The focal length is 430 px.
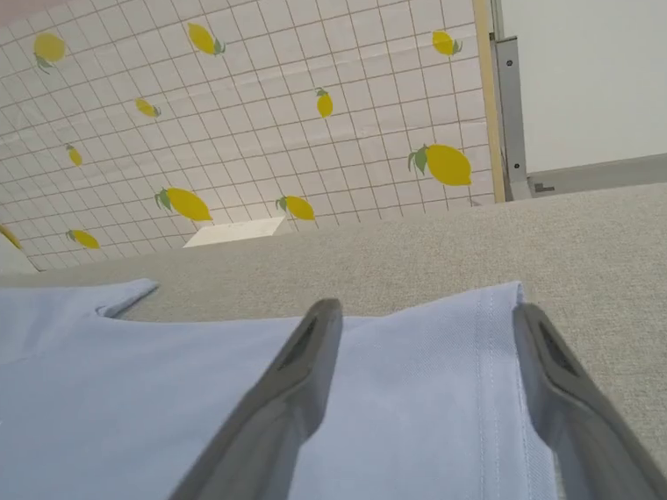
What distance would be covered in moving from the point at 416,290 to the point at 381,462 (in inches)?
4.49

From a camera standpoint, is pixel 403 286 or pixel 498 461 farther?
pixel 403 286

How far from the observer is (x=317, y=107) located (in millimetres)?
772

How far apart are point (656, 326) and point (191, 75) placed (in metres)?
0.810

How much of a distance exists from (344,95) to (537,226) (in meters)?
0.531

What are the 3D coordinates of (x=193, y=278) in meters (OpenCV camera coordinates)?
(-0.107, 0.023, 0.358)

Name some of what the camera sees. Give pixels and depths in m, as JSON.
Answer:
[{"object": "hem", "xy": [495, 382], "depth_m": 0.186}]

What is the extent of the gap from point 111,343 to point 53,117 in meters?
0.804

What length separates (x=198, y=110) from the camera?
844 mm

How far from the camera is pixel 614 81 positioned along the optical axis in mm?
744

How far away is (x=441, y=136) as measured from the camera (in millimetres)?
731

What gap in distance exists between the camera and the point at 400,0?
0.640 meters

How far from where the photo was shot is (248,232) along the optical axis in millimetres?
922

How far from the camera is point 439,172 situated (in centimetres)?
76.8

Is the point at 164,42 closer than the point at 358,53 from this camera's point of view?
No

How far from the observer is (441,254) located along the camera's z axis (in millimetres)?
292

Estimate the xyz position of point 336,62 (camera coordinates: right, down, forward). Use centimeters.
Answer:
(0.7, -30.1, 72.0)

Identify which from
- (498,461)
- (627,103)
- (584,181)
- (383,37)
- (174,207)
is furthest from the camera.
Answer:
(174,207)
